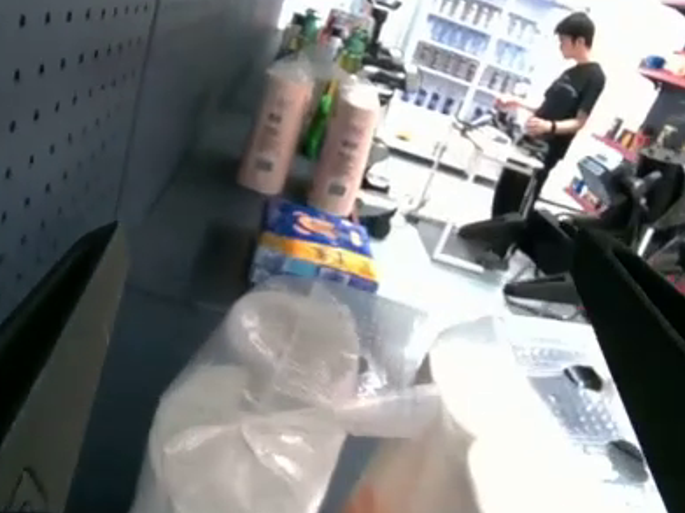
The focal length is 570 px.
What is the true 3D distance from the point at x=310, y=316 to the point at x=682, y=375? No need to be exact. 8 inches
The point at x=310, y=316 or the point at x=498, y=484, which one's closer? The point at x=498, y=484
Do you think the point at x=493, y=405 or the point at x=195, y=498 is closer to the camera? The point at x=195, y=498
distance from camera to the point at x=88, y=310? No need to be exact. 4 inches
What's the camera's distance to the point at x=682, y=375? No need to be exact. 4 inches
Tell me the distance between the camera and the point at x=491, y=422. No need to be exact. 10 inches
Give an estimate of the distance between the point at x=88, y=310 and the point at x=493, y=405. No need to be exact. 9 inches
